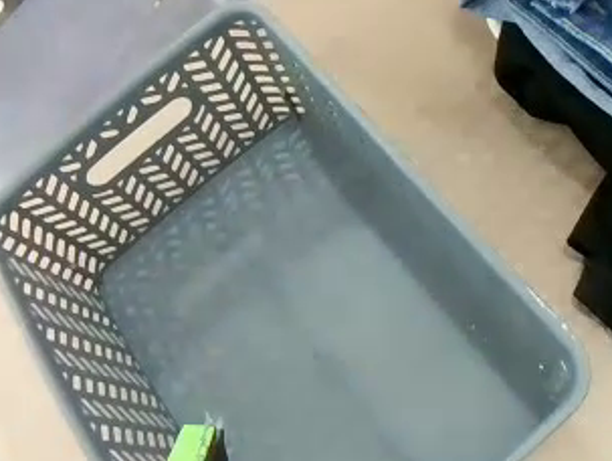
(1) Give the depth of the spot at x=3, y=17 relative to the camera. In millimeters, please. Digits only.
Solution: 2011
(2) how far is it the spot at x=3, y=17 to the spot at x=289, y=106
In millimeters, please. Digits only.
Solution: 1829
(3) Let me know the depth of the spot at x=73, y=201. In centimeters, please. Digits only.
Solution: 46.9
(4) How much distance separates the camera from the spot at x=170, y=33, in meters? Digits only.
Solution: 1.773
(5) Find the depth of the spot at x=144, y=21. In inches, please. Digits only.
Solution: 71.5
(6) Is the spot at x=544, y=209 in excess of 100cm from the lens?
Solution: no
